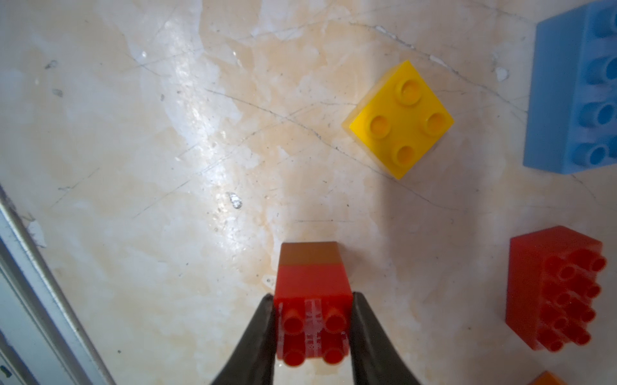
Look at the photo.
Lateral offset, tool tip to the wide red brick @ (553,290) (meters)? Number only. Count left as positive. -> -0.135
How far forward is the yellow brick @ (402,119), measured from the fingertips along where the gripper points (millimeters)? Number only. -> 29
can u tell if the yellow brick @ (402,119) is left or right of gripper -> right
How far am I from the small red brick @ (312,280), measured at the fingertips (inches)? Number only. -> 0.7
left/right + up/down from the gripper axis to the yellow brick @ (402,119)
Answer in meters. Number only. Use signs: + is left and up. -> [-0.037, 0.072]
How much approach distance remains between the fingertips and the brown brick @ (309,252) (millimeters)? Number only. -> 24
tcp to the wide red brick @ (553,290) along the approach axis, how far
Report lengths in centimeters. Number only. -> 2.2
